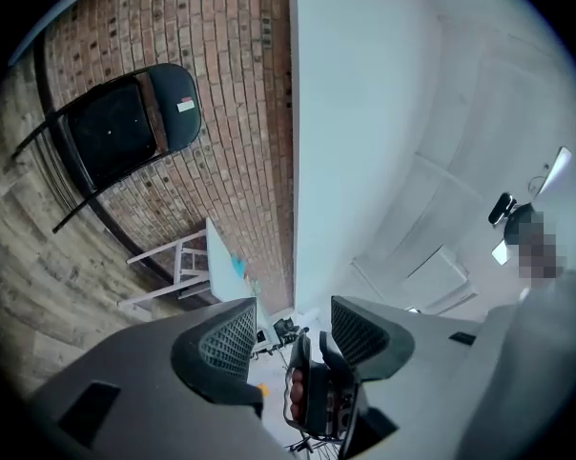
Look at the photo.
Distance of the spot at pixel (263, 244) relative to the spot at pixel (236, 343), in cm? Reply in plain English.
The actual distance between the spot at pixel (236, 343) and the spot at pixel (263, 244) is close to 138.0 cm.
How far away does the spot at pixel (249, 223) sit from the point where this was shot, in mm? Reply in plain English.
The spot at pixel (249, 223) appears at a camera distance of 1172 mm.
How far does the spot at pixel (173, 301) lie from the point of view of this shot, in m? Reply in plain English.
The estimated depth of the spot at pixel (173, 301) from the camera is 1.128 m.
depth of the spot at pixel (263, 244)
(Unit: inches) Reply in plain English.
Measured from the camera, the spot at pixel (263, 244) is 56.3 in away.
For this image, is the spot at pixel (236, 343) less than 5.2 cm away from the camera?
no
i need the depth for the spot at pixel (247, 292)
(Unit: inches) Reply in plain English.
From the lens, the spot at pixel (247, 292) is about 56.0 in away.
